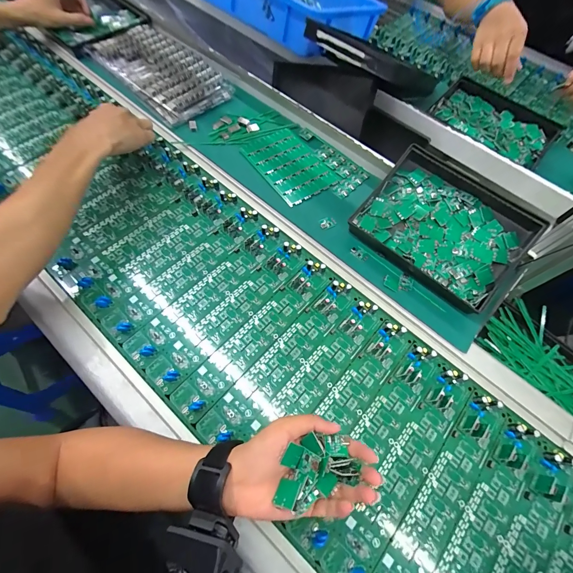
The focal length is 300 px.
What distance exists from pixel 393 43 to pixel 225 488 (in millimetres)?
1023

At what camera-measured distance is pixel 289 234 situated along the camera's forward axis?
1.573ft

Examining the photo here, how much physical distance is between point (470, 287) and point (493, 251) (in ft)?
0.23

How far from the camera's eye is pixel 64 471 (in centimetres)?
28.3

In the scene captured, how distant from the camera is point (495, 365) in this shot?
406mm

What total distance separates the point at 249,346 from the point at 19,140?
1.918ft

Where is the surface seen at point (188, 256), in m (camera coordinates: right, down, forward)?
(-0.152, -0.047, 0.459)

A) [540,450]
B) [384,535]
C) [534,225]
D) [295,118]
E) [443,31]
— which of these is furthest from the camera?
[443,31]

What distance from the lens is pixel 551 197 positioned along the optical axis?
0.53 meters

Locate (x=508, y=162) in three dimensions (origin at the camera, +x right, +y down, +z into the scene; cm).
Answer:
(40.7, -22.8, 54.2)

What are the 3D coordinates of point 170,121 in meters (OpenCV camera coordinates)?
(-0.228, -0.323, 0.580)

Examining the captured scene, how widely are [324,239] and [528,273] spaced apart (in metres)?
0.34

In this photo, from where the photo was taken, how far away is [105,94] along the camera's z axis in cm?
62.1

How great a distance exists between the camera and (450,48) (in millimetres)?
794

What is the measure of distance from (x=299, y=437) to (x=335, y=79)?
2.274 feet

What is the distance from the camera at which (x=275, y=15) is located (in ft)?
1.97

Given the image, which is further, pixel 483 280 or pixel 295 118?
pixel 295 118

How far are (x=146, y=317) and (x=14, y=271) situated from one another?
0.488 ft

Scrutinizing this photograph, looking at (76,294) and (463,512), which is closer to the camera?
(463,512)

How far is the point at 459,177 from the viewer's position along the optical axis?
1.539ft

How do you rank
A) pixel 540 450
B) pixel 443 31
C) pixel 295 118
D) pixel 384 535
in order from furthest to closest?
1. pixel 443 31
2. pixel 295 118
3. pixel 540 450
4. pixel 384 535

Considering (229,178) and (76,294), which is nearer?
(76,294)

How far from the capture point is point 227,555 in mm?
231
